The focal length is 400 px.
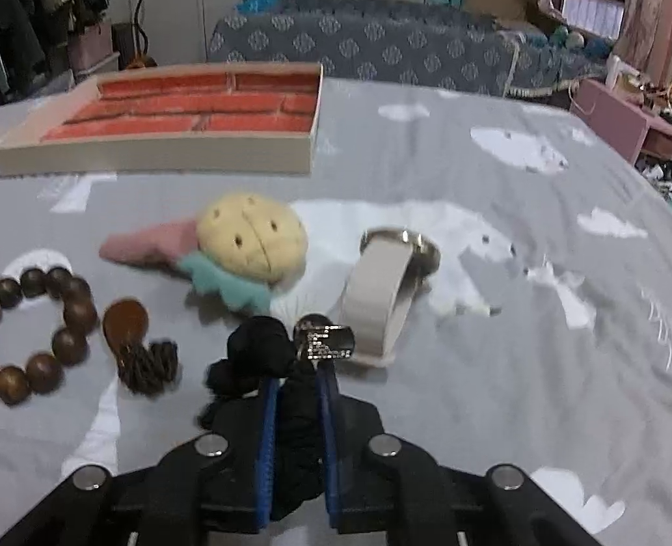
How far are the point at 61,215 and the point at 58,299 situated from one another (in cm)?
10.1

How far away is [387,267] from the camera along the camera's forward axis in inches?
6.77

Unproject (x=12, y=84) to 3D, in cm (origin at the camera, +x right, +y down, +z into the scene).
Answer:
(-162.2, -96.7, 137.6)

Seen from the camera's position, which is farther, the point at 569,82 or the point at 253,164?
the point at 569,82

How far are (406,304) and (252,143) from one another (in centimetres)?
17.4

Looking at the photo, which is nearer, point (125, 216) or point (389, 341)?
point (389, 341)

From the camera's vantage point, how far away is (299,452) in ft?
0.35

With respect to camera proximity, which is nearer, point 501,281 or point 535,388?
point 535,388

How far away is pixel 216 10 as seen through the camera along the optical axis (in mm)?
2828

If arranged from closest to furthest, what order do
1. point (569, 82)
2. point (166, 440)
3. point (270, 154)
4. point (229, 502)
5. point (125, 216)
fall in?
point (229, 502) < point (166, 440) < point (125, 216) < point (270, 154) < point (569, 82)

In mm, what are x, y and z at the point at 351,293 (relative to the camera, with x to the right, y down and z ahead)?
(6, 8, 164)

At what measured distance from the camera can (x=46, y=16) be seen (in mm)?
1391

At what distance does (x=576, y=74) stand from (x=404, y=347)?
6.543 ft

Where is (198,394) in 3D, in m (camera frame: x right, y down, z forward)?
(-0.060, 0.054, 0.166)

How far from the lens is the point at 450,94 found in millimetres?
507

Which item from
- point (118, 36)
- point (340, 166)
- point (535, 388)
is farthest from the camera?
point (118, 36)

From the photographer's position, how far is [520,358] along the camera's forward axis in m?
0.19

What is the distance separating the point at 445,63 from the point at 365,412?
5.694 ft

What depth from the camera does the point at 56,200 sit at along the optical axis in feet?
0.90

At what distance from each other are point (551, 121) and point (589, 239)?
285 millimetres

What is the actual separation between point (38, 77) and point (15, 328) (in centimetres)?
250.5

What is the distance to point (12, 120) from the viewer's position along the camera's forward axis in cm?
41.4

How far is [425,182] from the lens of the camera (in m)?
0.31
